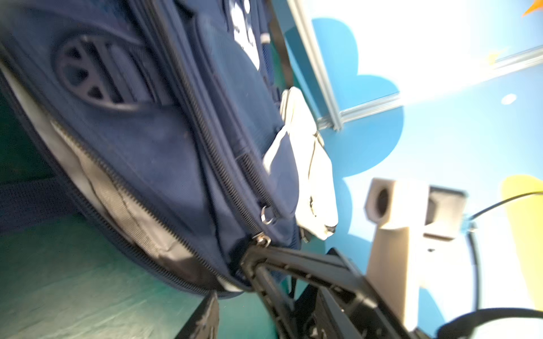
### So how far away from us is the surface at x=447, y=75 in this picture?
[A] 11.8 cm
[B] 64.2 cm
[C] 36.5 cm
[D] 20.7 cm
[B]

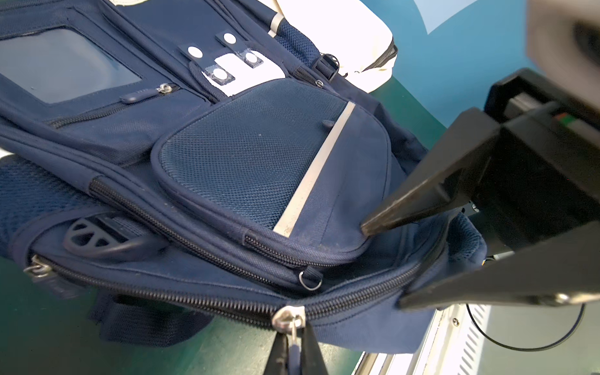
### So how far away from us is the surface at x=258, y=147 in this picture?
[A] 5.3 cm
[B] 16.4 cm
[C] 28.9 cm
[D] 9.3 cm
[B]

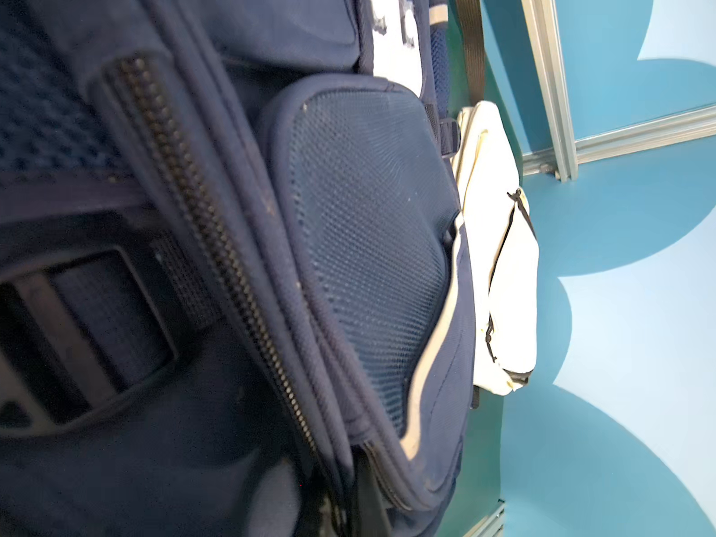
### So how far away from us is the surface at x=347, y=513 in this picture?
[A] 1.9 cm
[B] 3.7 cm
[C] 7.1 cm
[C]

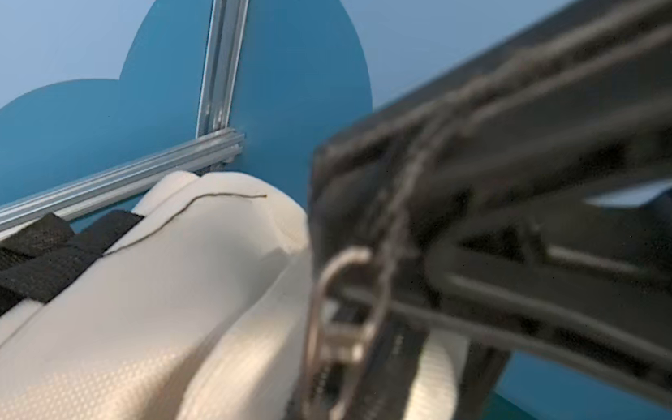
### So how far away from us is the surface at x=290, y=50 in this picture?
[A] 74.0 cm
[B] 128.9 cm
[A]

